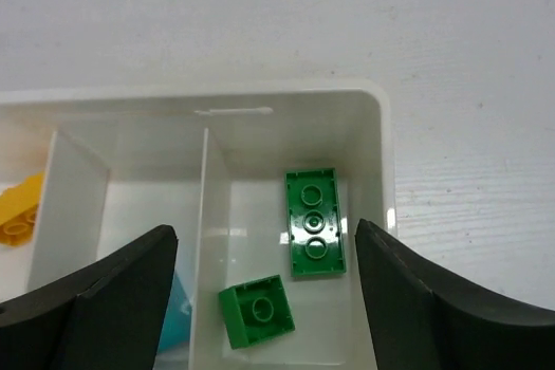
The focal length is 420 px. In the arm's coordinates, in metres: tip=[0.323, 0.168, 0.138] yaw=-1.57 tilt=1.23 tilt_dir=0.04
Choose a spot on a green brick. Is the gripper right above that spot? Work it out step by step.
Green brick: pixel (316, 248)
Going straight down, the gripper lands at: (293, 271)
Gap right in the image ~ 0.014 m
Gap up in the image ~ 0.013 m
Image right, in the arm's axes = (cos(yaw), sin(yaw)) = (cos(-1.57), sin(-1.57)) = (0.001, -1.000)
Image up, in the arm's axes = (-sin(yaw), cos(yaw)) = (1.000, 0.001)
Move = gap right * image right + gap up * image up = 0.014 * (0.001, -1.000) + 0.013 * (1.000, 0.001) = (0.013, -0.014) m
Goal = tip + move = (0.323, 0.168) + (0.013, -0.014) = (0.336, 0.154) m
Length of the move = sqrt(0.013**2 + (-0.014)**2) = 0.019 m
Lined up (within 0.02 m)? 0.019 < 0.02, so yes
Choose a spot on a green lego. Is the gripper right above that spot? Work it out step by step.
Green lego: pixel (255, 308)
Going straight down, the gripper lands at: (293, 271)
Gap right in the image ~ -0.020 m
Gap up in the image ~ -0.021 m
Image right, in the arm's axes = (cos(yaw), sin(yaw)) = (cos(-1.57), sin(-1.57)) = (0.001, -1.000)
Image up, in the arm's axes = (-sin(yaw), cos(yaw)) = (1.000, 0.001)
Move = gap right * image right + gap up * image up = -0.020 * (0.001, -1.000) + (-0.021) * (1.000, 0.001) = (-0.021, 0.020) m
Goal = tip + move = (0.323, 0.168) + (-0.021, 0.020) = (0.302, 0.188) m
Length of the move = sqrt((-0.021)**2 + 0.020**2) = 0.029 m
Lined up (within 0.02 m)? 0.029 >= 0.02, so no
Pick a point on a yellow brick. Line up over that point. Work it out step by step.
Yellow brick: pixel (4, 220)
Going straight down, the gripper lands at: (293, 271)
Gap right in the image ~ -0.172 m
Gap up in the image ~ 0.030 m
Image right, in the arm's axes = (cos(yaw), sin(yaw)) = (cos(-1.57), sin(-1.57)) = (0.001, -1.000)
Image up, in the arm's axes = (-sin(yaw), cos(yaw)) = (1.000, 0.001)
Move = gap right * image right + gap up * image up = -0.172 * (0.001, -1.000) + 0.030 * (1.000, 0.001) = (0.030, 0.172) m
Goal = tip + move = (0.323, 0.168) + (0.030, 0.172) = (0.353, 0.340) m
Length of the move = sqrt(0.030**2 + 0.172**2) = 0.175 m
Lined up before the move (within 0.02 m)? 0.175 >= 0.02, so no
